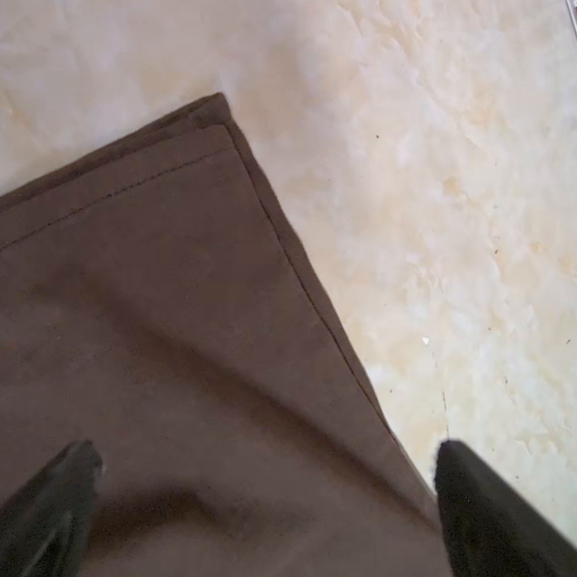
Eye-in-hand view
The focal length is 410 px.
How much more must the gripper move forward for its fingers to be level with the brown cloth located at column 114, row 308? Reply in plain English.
Still 100 mm.
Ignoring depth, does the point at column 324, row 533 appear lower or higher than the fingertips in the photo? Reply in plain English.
The point at column 324, row 533 is lower in the photo.
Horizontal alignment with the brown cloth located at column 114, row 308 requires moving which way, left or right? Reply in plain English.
Looks like left.
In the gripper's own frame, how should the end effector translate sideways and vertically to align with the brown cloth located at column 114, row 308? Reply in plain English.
The gripper should go 73 mm to the left and 31 mm down.
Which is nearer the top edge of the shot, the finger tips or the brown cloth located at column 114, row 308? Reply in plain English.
The brown cloth located at column 114, row 308 is nearer the top of the shot than the finger tips.
